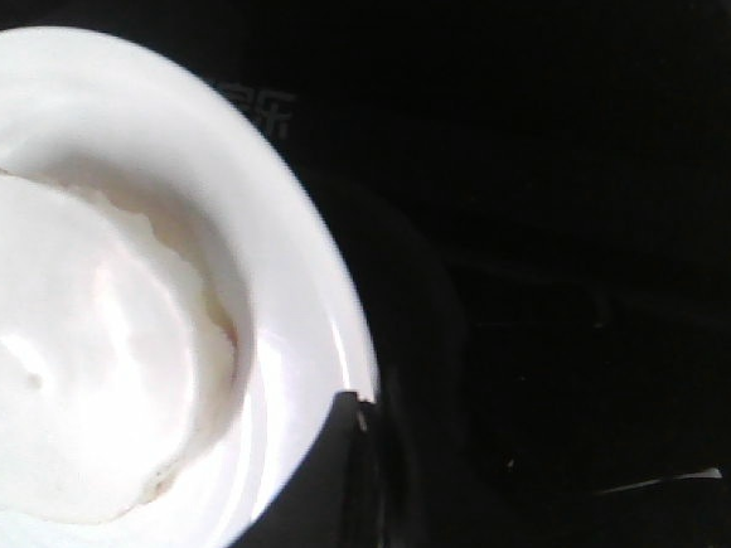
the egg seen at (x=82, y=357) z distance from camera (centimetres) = 14.7
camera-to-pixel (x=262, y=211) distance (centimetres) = 13.4
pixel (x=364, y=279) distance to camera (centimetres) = 19.6
